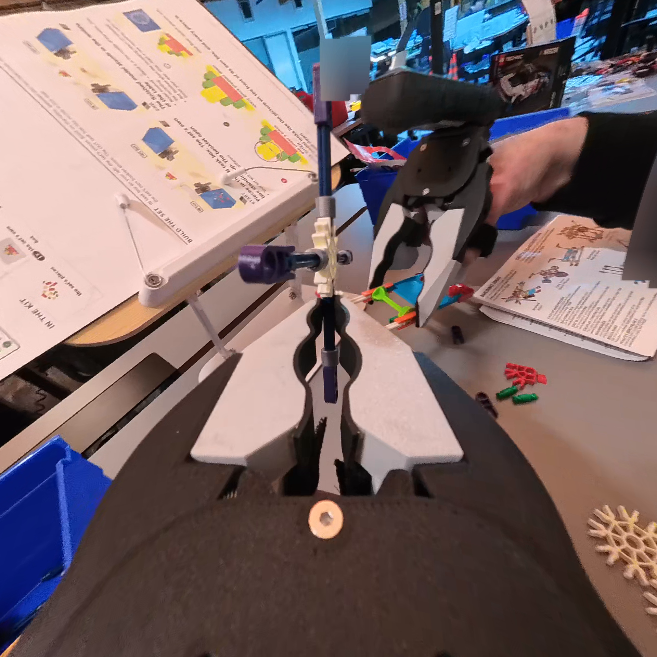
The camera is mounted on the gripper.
* **the point at (x=35, y=213) depth estimate:** 21 cm
* **the point at (x=519, y=652) depth estimate:** 4 cm
* **the point at (x=626, y=97) depth estimate:** 115 cm
* **the point at (x=87, y=82) depth estimate:** 26 cm
* **the point at (x=15, y=575) depth estimate:** 23 cm
